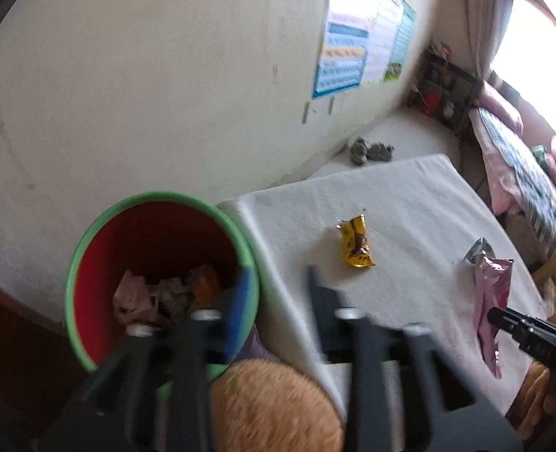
straight-line distance the spot at column 203, row 379 to the spot at column 282, row 50 (cm): 62.2
which nearer the spot at column 203, row 379 vs the spot at column 282, row 50: spot at column 203, row 379
the spot at column 325, row 168 depth value (cm): 108.4
camera depth of the spot at column 330, row 217 (cm): 30.6
